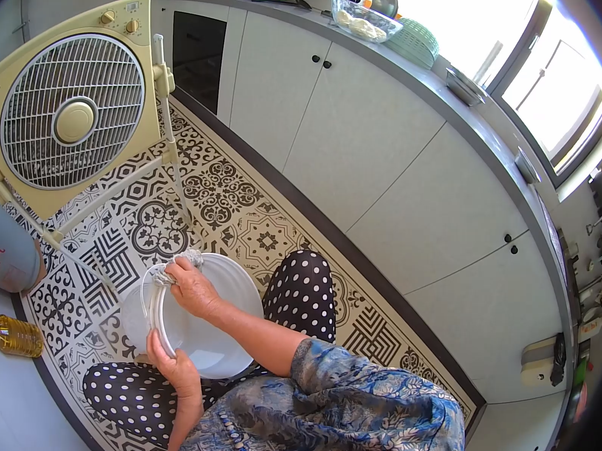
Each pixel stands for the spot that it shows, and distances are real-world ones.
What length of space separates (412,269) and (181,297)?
0.88 metres

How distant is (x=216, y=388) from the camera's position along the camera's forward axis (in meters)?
0.41

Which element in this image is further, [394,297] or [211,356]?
[394,297]

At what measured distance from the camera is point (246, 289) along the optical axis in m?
0.60

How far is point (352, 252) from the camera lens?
1.07 metres

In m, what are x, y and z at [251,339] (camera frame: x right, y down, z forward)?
(-0.081, 0.194, 0.357)

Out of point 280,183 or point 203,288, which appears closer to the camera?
point 203,288

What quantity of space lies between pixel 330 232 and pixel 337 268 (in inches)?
6.90

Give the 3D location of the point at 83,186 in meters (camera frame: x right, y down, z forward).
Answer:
(-1.018, -0.196, 0.731)

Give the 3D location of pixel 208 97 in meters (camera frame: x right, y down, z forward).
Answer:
(-0.527, -0.774, 1.163)

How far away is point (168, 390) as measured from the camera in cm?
35.0

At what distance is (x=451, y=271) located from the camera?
2.593 feet

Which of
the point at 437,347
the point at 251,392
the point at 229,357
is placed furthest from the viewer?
the point at 437,347

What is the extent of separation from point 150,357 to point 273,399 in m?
0.25

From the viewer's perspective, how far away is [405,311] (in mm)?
1000

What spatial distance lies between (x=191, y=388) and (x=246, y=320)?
17.0 centimetres

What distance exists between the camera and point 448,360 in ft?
3.01

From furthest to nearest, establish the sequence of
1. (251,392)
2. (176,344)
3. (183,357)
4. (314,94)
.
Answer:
1. (314,94)
2. (176,344)
3. (183,357)
4. (251,392)

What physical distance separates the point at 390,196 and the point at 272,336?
0.65 metres

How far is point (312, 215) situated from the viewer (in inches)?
43.95

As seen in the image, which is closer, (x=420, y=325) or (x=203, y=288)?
(x=203, y=288)

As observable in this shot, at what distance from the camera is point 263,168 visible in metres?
1.17

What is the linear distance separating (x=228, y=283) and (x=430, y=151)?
2.336 feet
